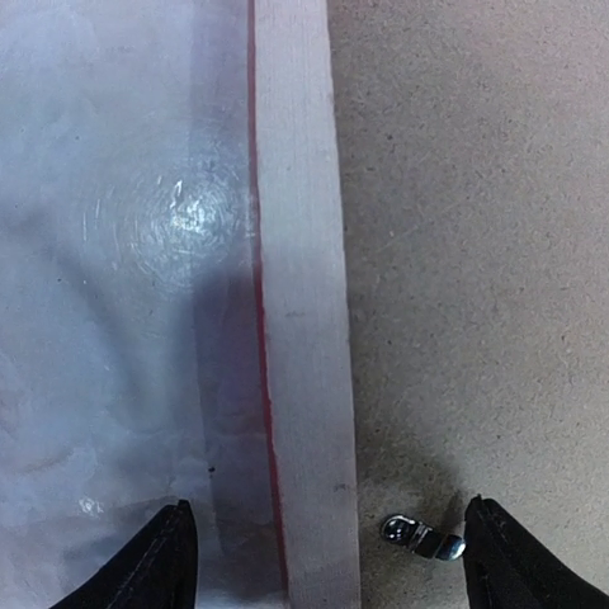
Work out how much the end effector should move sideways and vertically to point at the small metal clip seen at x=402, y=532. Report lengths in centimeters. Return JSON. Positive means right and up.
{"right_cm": 1.8, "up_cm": -0.8}
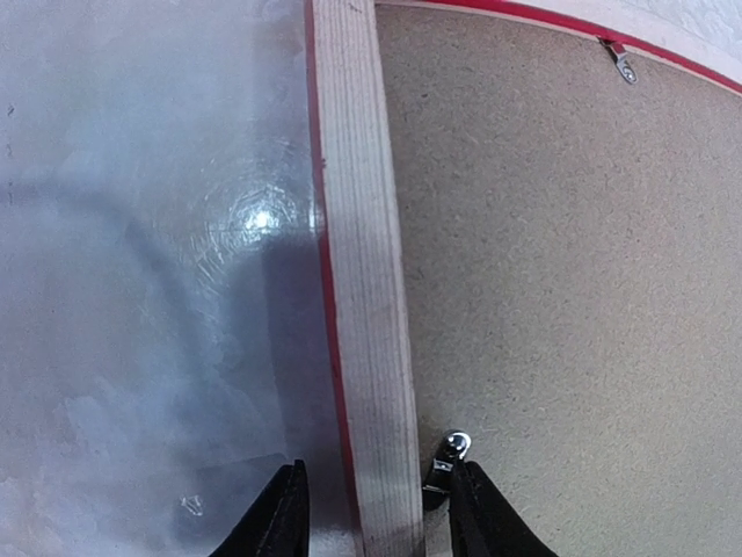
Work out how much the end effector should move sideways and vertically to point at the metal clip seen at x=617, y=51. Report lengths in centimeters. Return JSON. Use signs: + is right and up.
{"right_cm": 8.1, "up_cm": 10.9}
